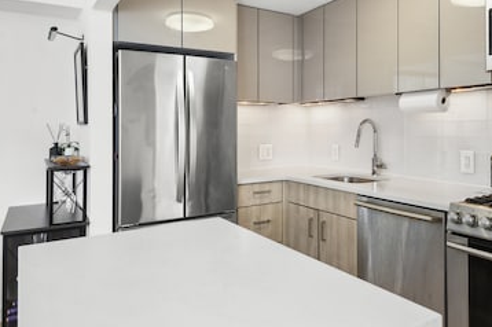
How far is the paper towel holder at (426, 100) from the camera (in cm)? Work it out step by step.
Edges: (398, 102), (448, 100)
Real size ≈ 31.0 cm
Apparent size = √((448 − 398)² + (102 − 100)²) = 50 px
Focal length ≈ 420 px
Depth = focal length × real size ÷ apparent size = 420 × 31.0 ÷ 50 = 260.4 cm
